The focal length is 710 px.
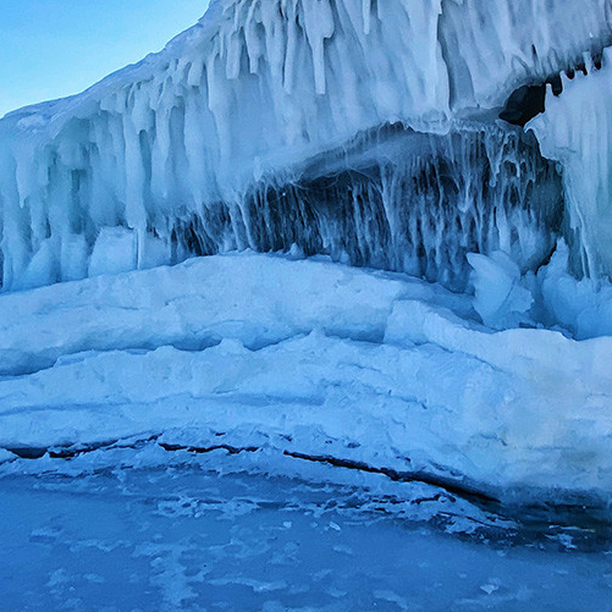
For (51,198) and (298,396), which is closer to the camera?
(298,396)

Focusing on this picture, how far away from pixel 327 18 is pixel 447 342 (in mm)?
2867

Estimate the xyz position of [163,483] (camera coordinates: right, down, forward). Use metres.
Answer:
(-0.97, 1.20, 5.42)

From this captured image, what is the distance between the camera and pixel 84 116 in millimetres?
7186

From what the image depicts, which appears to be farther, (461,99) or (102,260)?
(102,260)

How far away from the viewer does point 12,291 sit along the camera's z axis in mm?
7314

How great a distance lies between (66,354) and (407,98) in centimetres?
365

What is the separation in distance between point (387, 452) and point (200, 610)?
65.5 inches

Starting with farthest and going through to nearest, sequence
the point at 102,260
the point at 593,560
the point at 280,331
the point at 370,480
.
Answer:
the point at 102,260 > the point at 280,331 > the point at 370,480 > the point at 593,560

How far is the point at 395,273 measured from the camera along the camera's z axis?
5897 millimetres

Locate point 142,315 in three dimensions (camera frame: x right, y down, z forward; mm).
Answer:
(-1356, 35, 6385)

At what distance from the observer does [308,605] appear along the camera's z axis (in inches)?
146

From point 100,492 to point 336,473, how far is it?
165 cm

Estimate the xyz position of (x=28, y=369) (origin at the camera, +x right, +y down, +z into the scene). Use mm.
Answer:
(-2361, 491, 6716)

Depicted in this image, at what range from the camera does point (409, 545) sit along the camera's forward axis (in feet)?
13.5

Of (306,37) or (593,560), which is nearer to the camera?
(593,560)

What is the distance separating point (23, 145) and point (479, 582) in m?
6.10

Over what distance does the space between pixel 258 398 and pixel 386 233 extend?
1832mm

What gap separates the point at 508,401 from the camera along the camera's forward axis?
4225 mm

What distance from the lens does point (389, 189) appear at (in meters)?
6.21

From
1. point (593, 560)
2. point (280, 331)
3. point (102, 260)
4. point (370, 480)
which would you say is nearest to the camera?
point (593, 560)

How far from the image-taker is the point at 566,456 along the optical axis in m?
4.29

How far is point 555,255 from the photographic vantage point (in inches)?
215
